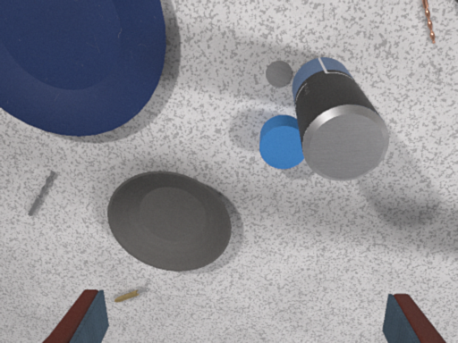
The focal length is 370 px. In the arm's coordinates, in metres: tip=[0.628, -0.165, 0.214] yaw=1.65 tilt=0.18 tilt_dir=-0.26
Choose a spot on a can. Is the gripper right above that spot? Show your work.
Can: at (336, 121)
Going straight down, the gripper lands at: (260, 80)
Gap right in the image ≈ 0.048 m
Gap up in the image ≈ 0.013 m, ignoring height (the point only appears below the landing spot because of the viewpoint)
Image right, in the arm's axes = (cos(yaw), sin(yaw)) = (cos(1.65), sin(1.65)) = (-0.079, 0.997)
Image up, in the arm's axes = (-sin(yaw), cos(yaw)) = (-0.997, -0.079)
Move = gap right × image right + gap up × image up = 0.048 × (-0.079, 0.997) + 0.013 × (-0.997, -0.079) = (-0.017, 0.047) m
New position = tip + move = (0.628, -0.165) + (-0.017, 0.047) = (0.611, -0.118) m
Distance to move = √((-0.017)² + 0.047²) = 0.050 m
Lined up (within 0.02 m)? 0.050 ≥ 0.02, so no
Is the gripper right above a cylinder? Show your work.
Cylinder: at (281, 142)
Going straight down, the gripper lands at: (260, 80)
Gap right in the image ≈ 0.021 m
Gap up in the image ≈ -0.051 m
Image right, in the arm's axes = (cos(yaw), sin(yaw)) = (cos(1.65), sin(1.65)) = (-0.079, 0.997)
Image up, in the arm's axes = (-sin(yaw), cos(yaw)) = (-0.997, -0.079)
Move = gap right × image right + gap up × image up = 0.021 × (-0.079, 0.997) + (-0.051) × (-0.997, -0.079) = (0.049, 0.025) m
New position = tip + move = (0.628, -0.165) + (0.049, 0.025) = (0.677, -0.140) m
Distance to move = √(0.049² + 0.025²) = 0.055 m
Lined up (within 0.02 m)? 0.055 ≥ 0.02, so no
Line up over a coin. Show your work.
Coin: at (278, 73)
Going straight down, the gripper lands at: (260, 80)
Gap right in the image ≈ 0.017 m
Gap up in the image ≈ 0.007 m
Image right, in the arm's axes = (cos(yaw), sin(yaw)) = (cos(1.65), sin(1.65)) = (-0.079, 0.997)
Image up, in the arm's axes = (-sin(yaw), cos(yaw)) = (-0.997, -0.079)
Move = gap right × image right + gap up × image up = 0.017 × (-0.079, 0.997) + 0.007 × (-0.997, -0.079) = (-0.008, 0.016) m
New position = tip + move = (0.628, -0.165) + (-0.008, 0.016) = (0.620, -0.149) m
Distance to move = √((-0.008)² + 0.016²) = 0.018 m
Lined up before the move (within 0.02 m)? 0.018 < 0.02, so yes
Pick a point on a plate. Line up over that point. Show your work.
Plate: at (80, 62)
Going straight down, the gripper lands at: (260, 80)
Gap right in the image ≈ -0.172 m
Gap up in the image ≈ 0.017 m
Image right, in the arm's axes = (cos(yaw), sin(yaw)) = (cos(1.65), sin(1.65)) = (-0.079, 0.997)
Image up, in the arm's axes = (-sin(yaw), cos(yaw)) = (-0.997, -0.079)
Move = gap right × image right + gap up × image up = -0.172 × (-0.079, 0.997) + 0.017 × (-0.997, -0.079) = (-0.003, -0.173) m
New position = tip + move = (0.628, -0.165) + (-0.003, -0.173) = (0.625, -0.338) m
Distance to move = √((-0.003)² + (-0.173)²) = 0.173 m
Lined up before the move (within 0.02 m)? 0.173 ≥ 0.02, so no
